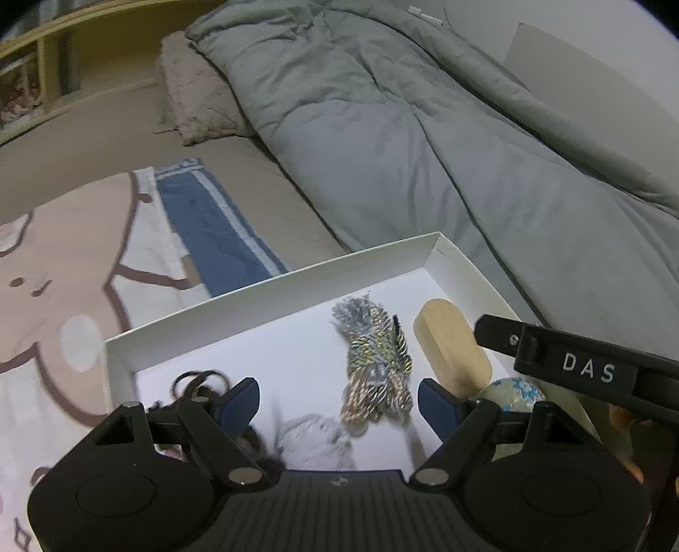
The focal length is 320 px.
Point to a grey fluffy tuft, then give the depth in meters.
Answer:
(312,439), 0.172 meters

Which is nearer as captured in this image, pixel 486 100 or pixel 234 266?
pixel 234 266

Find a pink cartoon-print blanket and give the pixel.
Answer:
(63,276)

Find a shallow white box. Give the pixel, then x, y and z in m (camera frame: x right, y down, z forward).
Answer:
(271, 292), at (-0.051, -0.013, 0.237)

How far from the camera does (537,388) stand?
0.775ft

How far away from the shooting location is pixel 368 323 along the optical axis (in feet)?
0.766

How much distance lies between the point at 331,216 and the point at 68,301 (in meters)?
0.312

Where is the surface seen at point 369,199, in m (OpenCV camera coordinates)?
(0.034, -0.123, 0.336)

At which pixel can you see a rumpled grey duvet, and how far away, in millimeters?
(403, 127), 356 millimeters

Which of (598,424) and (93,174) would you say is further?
(93,174)

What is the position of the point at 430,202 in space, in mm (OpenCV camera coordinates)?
(97, -113, 311)

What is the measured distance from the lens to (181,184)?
356 millimetres

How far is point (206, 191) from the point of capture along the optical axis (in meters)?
0.355

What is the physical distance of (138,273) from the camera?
259mm

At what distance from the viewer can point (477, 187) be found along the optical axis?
0.289m

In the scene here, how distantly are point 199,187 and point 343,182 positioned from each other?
186 millimetres

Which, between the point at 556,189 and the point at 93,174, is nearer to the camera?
the point at 556,189

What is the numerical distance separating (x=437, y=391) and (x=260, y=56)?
556 mm

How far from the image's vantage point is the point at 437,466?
0.209ft

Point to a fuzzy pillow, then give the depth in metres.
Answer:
[191, 93], 0.449 metres

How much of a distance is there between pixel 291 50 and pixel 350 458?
582 mm

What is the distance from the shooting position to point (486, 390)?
0.763 ft

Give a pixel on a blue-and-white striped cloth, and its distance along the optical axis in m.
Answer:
(211, 229), 0.319 m
